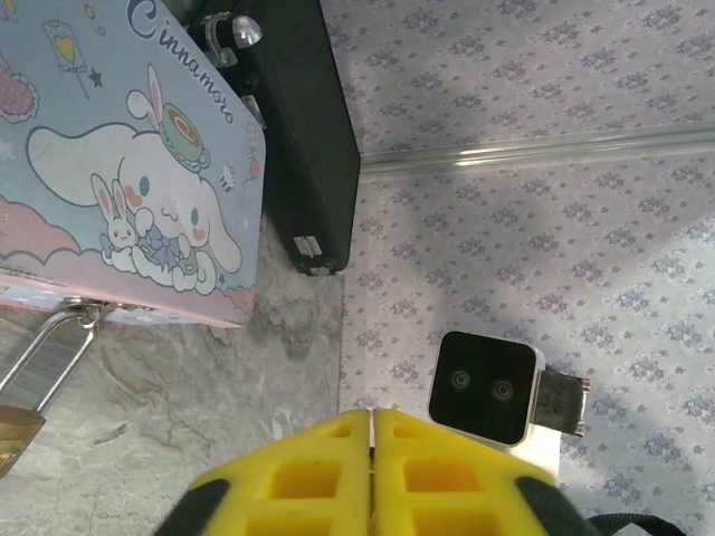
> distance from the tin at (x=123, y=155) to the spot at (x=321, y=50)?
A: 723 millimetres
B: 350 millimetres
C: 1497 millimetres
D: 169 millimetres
B: 350 millimetres
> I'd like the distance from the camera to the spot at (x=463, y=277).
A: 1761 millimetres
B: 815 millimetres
B: 815 millimetres
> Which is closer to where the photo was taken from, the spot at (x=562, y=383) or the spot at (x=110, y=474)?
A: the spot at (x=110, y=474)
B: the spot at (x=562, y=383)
B: the spot at (x=562, y=383)
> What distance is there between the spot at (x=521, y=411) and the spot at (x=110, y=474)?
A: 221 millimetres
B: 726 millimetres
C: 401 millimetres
A: 221 millimetres
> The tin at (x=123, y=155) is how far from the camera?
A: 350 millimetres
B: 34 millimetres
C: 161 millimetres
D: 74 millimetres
C: 161 millimetres
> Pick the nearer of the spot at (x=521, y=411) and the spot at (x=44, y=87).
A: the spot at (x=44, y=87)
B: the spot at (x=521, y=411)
A: the spot at (x=44, y=87)
